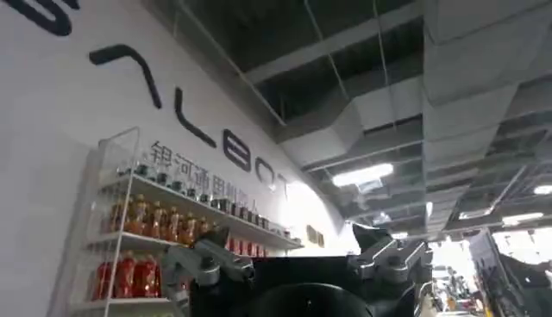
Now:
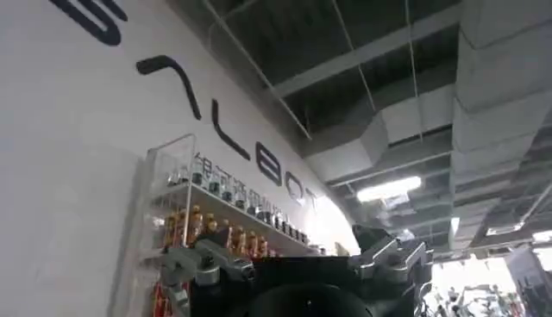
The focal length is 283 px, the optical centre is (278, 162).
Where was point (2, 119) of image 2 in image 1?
out of view
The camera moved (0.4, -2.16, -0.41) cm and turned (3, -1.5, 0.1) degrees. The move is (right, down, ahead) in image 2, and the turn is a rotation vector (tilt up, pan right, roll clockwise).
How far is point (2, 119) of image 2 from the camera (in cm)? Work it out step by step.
In image 1: out of view, so can't triangulate
Depth by eye ≈ 96.1 cm
